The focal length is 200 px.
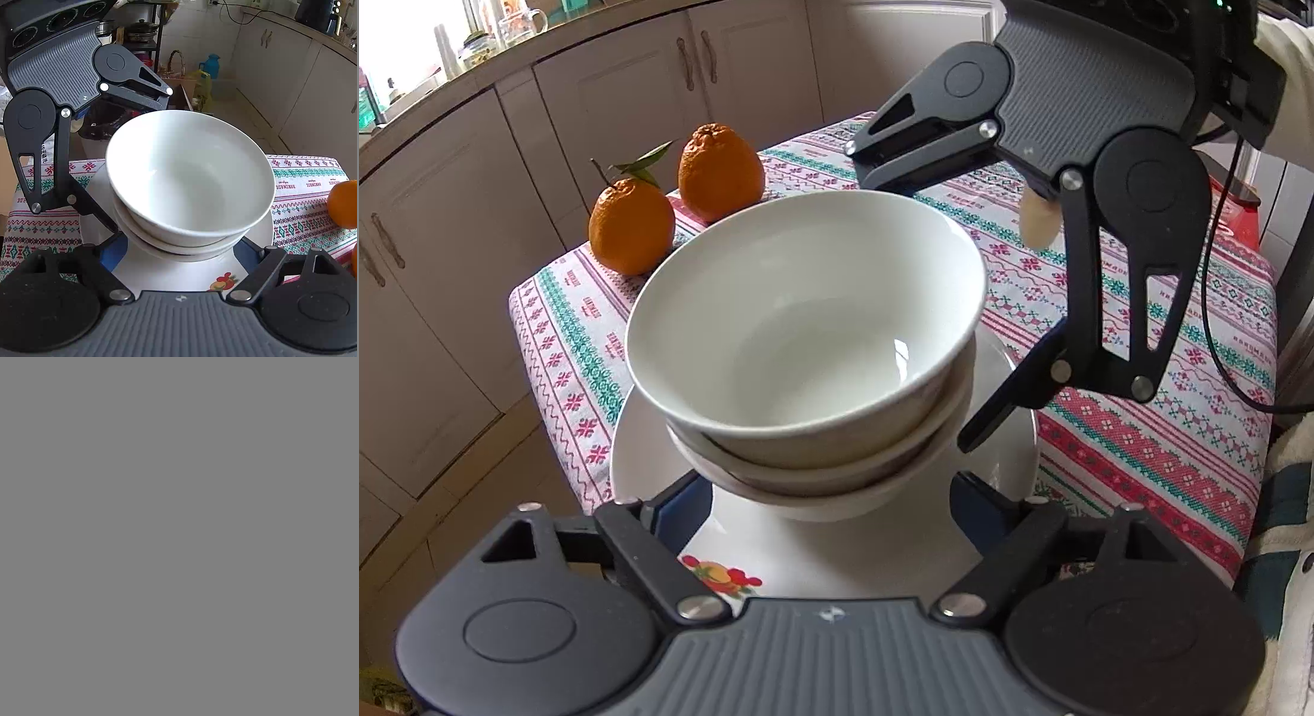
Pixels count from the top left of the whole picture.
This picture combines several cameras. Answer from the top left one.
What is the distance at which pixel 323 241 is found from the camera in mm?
232

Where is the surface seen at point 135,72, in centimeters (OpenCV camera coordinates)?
(-3.9, -9.8, 16.7)

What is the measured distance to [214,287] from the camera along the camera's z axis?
0.516 ft

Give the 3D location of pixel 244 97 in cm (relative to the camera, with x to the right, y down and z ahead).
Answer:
(52.9, -66.2, 150.3)

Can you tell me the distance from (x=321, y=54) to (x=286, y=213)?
3.429ft

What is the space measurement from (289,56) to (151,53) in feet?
3.12

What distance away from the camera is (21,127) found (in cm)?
10.7

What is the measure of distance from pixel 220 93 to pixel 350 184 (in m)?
1.57

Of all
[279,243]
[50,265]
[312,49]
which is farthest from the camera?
[312,49]

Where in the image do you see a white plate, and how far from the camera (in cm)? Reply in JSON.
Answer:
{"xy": [188, 272], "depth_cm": 17.3}

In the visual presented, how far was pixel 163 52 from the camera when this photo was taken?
1.43 meters

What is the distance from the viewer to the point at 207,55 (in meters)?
1.51

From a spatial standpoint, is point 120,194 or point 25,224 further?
point 25,224

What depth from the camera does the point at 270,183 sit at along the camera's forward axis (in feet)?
0.38

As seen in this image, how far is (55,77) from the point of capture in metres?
0.12

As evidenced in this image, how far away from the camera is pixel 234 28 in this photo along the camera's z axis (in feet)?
4.34

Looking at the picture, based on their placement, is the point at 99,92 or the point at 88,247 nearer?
the point at 88,247

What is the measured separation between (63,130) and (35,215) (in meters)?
0.14
